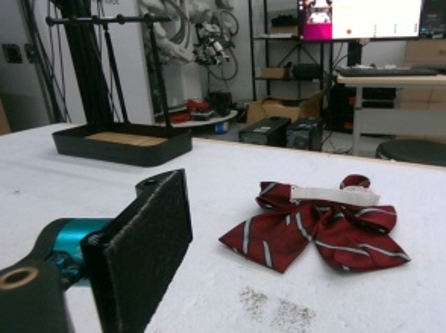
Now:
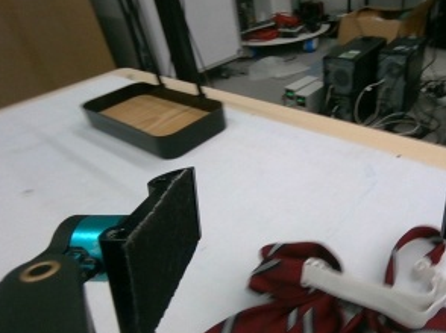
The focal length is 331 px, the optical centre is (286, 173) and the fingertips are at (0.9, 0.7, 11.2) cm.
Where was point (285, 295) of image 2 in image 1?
[282, 206]
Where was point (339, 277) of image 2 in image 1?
[314, 190]
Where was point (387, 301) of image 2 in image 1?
[344, 197]
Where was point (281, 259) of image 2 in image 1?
[275, 185]
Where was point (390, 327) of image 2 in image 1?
[349, 210]
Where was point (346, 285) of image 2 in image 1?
[319, 193]
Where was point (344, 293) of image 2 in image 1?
[319, 197]
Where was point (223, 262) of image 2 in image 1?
[227, 208]
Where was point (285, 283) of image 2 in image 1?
[281, 199]
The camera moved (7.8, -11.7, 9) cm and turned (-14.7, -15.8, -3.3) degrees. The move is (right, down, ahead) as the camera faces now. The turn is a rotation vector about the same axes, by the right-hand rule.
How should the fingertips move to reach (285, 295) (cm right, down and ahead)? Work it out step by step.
In image 1: (282, 206)
Lens distortion: small
Without the rotation = (282, 206) rotated by (14.7, 15.8, 3.3) degrees = (377, 122)
Disparity in y = 122 − 295 = -173 px
Pixels from centre = 122 − 173 = -51 px
Depth = (focal length × move down − pixels from centre × move ahead) ÷ disparity = (331 × (-11.7) − (-51) × 9) ÷ (-173) = (-3872.7 − (-459)) ÷ (-173) = -3413.7 ÷ (-173) = 19.7 cm
Right of the camera = (x − centre x) × depth ÷ focal length = (285 − 286) × 19.7 ÷ 331 = -0.1 cm
Down from the camera = (y − centre y) × depth ÷ focal length = (295 − 173) × 19.7 ÷ 331 = 7.3 cm
From the fingertips = (right, down, depth) − fingertips = (-0.1, 7.3, 19.7) − (0.9, 0.7, 11.2) = (-1.0, 6.6, 8.5) cm
Between the fingers? no
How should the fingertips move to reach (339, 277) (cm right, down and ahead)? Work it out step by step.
In image 1: (314, 190)
Lens distortion: small
Without the rotation = (314, 190) rotated by (14.7, 15.8, 3.3) degrees = (414, 106)
Disparity in y = 106 − 277 = -171 px
Pixels from centre = 106 − 173 = -67 px
Depth = (focal length × move down − pixels from centre × move ahead) ÷ disparity = (331 × (-11.7) − (-67) × 9) ÷ (-171) = (-3872.7 − (-603)) ÷ (-171) = -3269.7 ÷ (-171) = 19.1 cm
Right of the camera = (x − centre x) × depth ÷ focal length = (339 − 286) × 19.1 ÷ 331 = 3.1 cm
Down from the camera = (y − centre y) × depth ÷ focal length = (277 − 173) × 19.1 ÷ 331 = 6.0 cm
From the fingertips = (right, down, depth) − fingertips = (3.1, 6.0, 19.1) − (0.9, 0.7, 11.2) = (2.2, 5.3, 7.9) cm
Between the fingers? no
